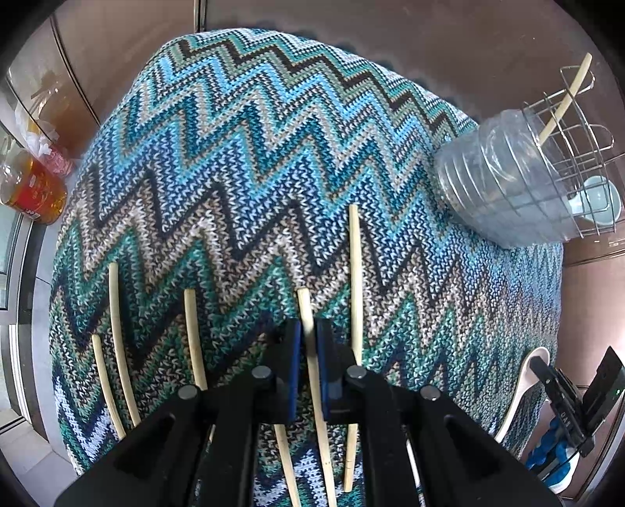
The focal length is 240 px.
### Judge whether point [377, 321] lies more than 26 cm away from the camera.
A. No
B. Yes
A

### What's the distance to point [336, 229] from the camera position?
A. 13 cm
B. 31 cm
C. 20 cm
D. 9 cm
A

### Is point [463, 130] located more distant from the camera compared to point [241, 403]?
A. No
B. Yes
B

